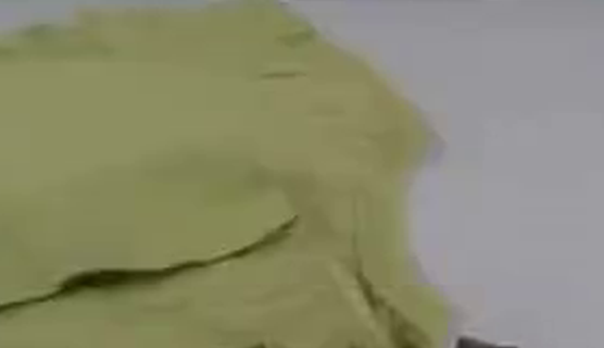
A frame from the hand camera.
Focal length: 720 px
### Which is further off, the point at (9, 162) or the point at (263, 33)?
the point at (263, 33)

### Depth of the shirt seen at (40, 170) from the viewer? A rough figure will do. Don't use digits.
thirty-five centimetres

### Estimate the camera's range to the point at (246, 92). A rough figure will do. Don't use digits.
forty-two centimetres

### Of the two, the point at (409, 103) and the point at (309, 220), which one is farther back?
the point at (409, 103)

